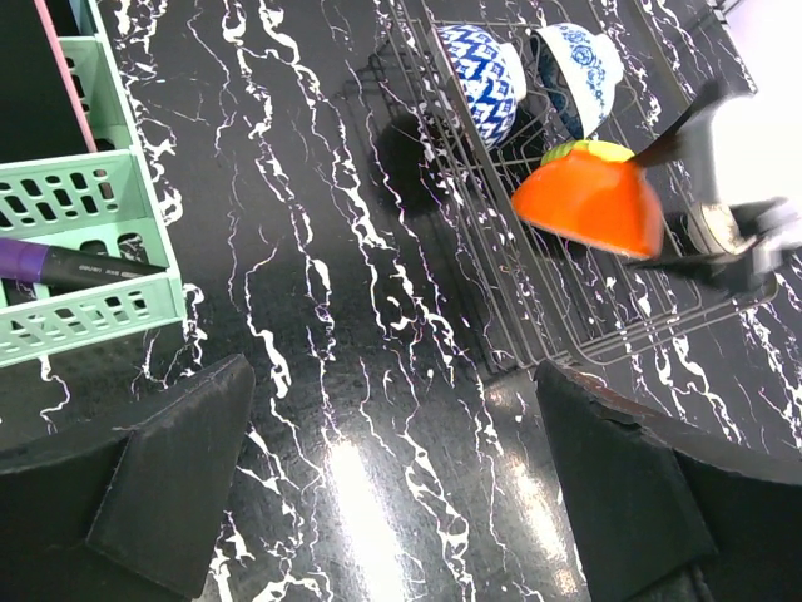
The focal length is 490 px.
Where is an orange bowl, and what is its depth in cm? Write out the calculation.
Location: (589, 200)
Edges: (526, 180), (662, 218)
Size in the image = √((662 − 526)² + (218 − 180)²) = 141 px
True size ≈ 9.6 cm
Distance = focal length × true size ÷ size in the image = 490 × 9.6 ÷ 141 = 33.4 cm
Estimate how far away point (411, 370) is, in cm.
40.5
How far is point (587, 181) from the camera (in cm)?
32.6
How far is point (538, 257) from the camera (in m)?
0.49
